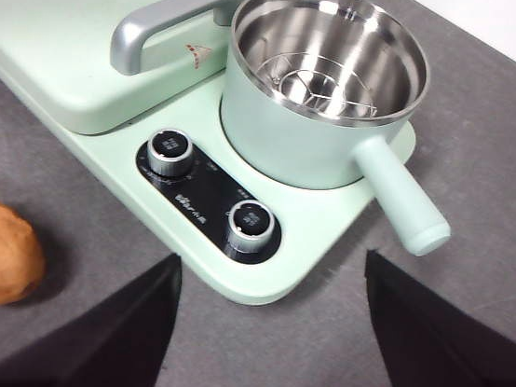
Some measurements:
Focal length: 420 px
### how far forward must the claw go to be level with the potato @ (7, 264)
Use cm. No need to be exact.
13

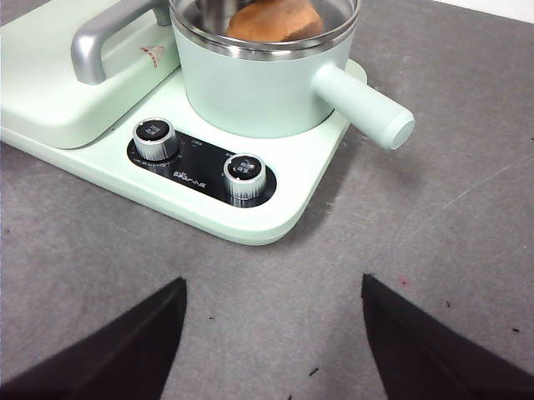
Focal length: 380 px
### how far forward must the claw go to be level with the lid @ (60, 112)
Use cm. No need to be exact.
20

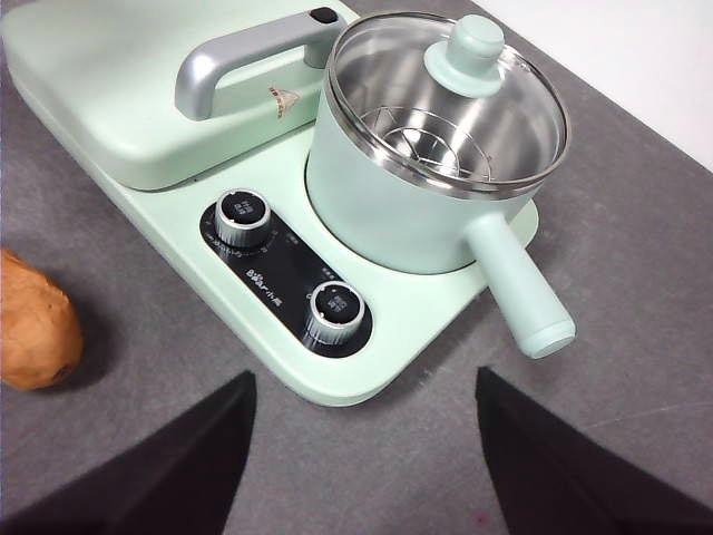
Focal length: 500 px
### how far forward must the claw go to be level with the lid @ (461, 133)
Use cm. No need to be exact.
27

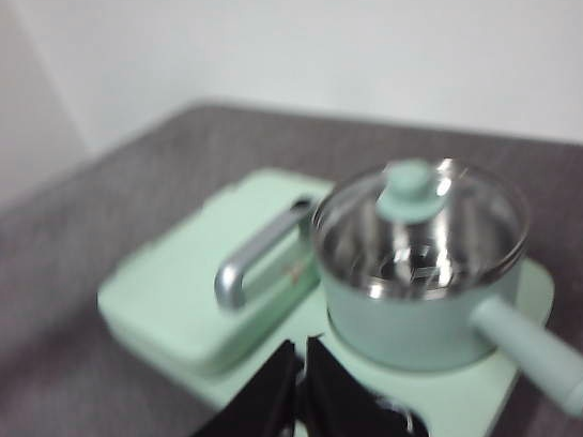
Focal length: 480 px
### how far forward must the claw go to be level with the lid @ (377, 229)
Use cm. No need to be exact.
29

